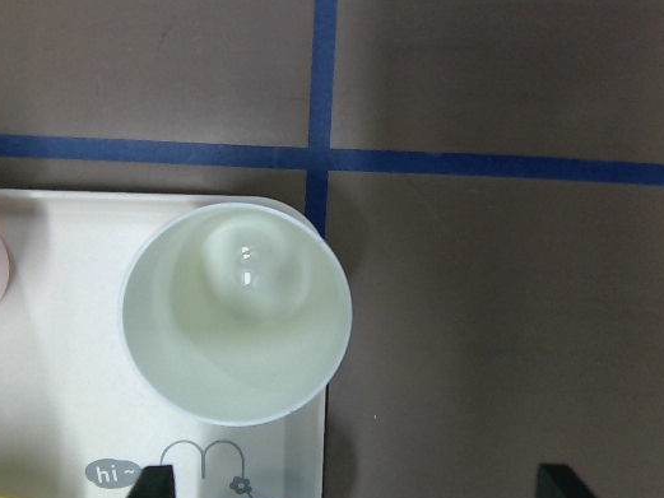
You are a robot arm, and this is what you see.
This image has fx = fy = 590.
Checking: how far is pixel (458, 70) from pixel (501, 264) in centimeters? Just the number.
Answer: 9.1
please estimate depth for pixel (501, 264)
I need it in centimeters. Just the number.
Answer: 28.0
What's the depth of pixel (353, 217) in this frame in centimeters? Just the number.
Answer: 27.4
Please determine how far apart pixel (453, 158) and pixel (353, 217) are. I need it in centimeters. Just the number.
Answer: 5.2
